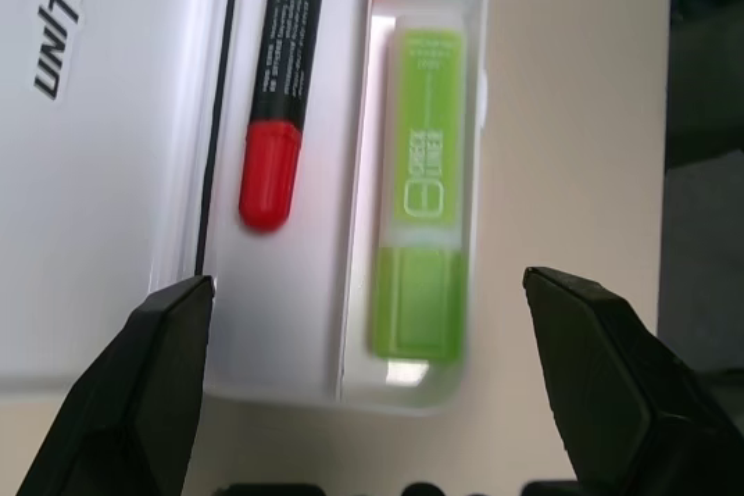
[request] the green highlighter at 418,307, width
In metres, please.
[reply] ~0.025m
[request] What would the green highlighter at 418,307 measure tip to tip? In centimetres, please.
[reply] ~11.0cm
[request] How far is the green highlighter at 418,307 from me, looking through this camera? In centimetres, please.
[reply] ~15.9cm
